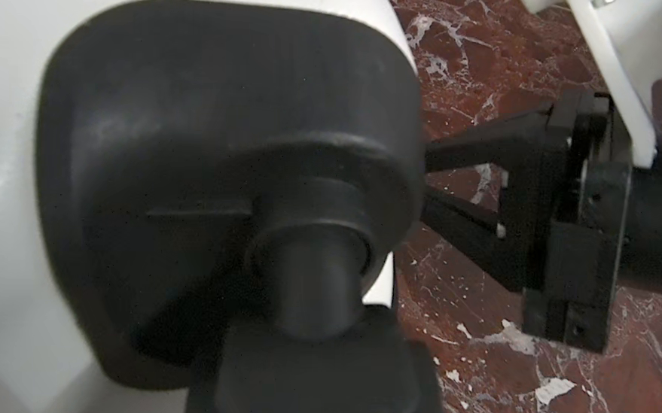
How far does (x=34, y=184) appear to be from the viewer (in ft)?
0.264

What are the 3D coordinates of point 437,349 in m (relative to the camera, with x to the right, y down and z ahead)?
(0.063, 0.079, 0.312)

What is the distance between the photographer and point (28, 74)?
0.087 metres

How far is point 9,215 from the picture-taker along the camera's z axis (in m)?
0.083

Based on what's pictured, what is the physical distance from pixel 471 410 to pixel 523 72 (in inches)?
11.67

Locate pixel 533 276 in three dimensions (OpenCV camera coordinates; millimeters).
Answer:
(76, 24, 195)

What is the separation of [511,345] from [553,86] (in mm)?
248

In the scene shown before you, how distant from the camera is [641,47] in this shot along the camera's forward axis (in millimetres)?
168

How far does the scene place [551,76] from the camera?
0.471 m

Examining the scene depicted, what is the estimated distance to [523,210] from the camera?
19.9 cm

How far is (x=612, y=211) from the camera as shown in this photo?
0.158 metres

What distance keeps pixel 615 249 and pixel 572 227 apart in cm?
1.3

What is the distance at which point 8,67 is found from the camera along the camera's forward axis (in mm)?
88

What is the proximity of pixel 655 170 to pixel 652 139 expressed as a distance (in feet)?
0.039
